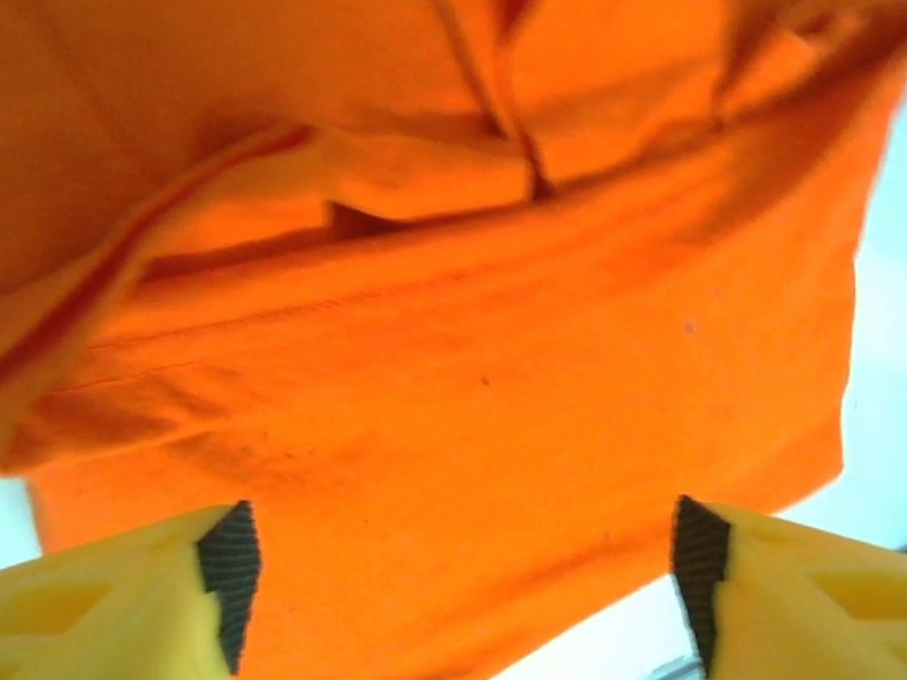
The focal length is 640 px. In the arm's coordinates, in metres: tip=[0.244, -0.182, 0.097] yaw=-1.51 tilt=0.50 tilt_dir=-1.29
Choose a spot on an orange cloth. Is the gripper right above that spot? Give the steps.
Orange cloth: at (468, 398)
Going straight down, the gripper lands at: (322, 357)
Error right in the picture ~ 0.043 m
Error up in the picture ~ -0.024 m
Picture right, in the arm's axes = (cos(yaw), sin(yaw)) = (cos(-1.51), sin(-1.51)) = (0.061, -0.998)
Picture up, in the arm's axes = (-sin(yaw), cos(yaw)) = (0.998, 0.061)
Move = error right * picture right + error up * picture up = 0.043 * (0.061, -0.998) + (-0.024) * (0.998, 0.061) = (-0.021, -0.044) m
New position = tip + move = (0.244, -0.182) + (-0.021, -0.044) = (0.223, -0.226) m
Length of the move = sqrt((-0.021)**2 + (-0.044)**2) = 0.049 m
Lined up (within 0.02 m)? 0.049 >= 0.02, so no
